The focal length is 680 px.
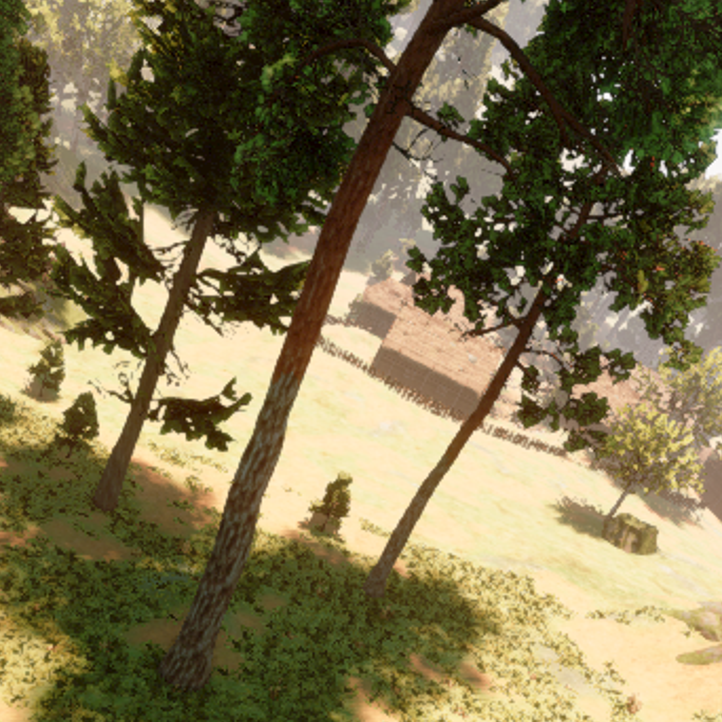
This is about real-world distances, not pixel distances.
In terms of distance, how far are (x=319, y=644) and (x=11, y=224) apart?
23.7 meters

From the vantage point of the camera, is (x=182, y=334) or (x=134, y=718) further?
(x=182, y=334)

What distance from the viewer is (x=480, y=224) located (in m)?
24.4

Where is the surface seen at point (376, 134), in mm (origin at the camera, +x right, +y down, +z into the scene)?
(409, -5436, 17234)

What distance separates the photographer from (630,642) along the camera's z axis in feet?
104

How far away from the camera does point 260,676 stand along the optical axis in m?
21.9

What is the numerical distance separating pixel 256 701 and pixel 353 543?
1545 centimetres

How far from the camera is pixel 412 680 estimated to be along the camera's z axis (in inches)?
947

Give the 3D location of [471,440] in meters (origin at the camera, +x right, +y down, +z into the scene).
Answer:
(10.48, 7.72, 62.93)

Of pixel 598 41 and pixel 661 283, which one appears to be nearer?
pixel 598 41

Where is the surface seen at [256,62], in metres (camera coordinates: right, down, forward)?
(-3.28, -9.29, 22.64)

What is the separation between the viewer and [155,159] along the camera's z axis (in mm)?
24846

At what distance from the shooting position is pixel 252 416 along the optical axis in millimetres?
47583

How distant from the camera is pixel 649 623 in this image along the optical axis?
32.5m

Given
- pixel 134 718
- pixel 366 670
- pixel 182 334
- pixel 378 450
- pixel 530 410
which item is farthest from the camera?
pixel 182 334

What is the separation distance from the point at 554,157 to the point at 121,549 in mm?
22198

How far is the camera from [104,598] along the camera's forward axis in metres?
23.4

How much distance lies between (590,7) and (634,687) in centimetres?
2579

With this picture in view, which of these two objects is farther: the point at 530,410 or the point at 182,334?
the point at 182,334

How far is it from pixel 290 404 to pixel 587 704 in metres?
18.3

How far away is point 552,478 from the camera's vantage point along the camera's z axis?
2427 inches

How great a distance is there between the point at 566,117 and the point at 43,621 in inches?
839

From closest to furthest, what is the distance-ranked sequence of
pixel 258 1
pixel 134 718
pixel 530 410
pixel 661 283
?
pixel 134 718
pixel 258 1
pixel 661 283
pixel 530 410
